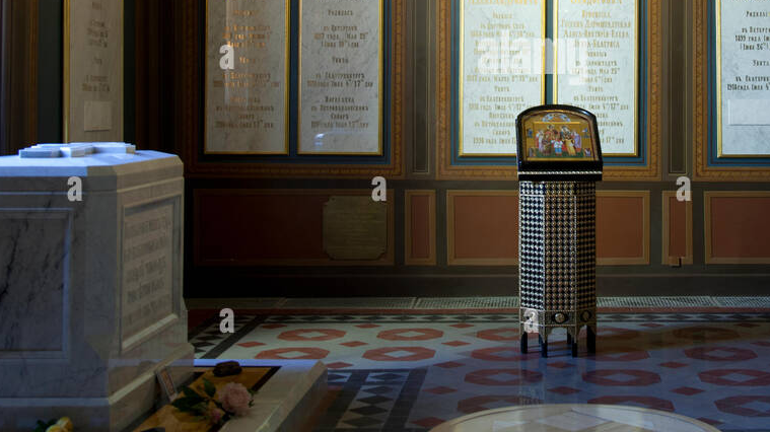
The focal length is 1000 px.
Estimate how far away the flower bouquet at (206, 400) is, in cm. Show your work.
Edges: (173, 398), (249, 409)
Physical span ≈ 30.0 cm
Span in pixels = sqrt((249 - 173)^2 + (409 - 398)^2) = 77 px
Depth = focal length * physical span / span in pixels = 1000 * 30.0 / 77 = 389.6 cm
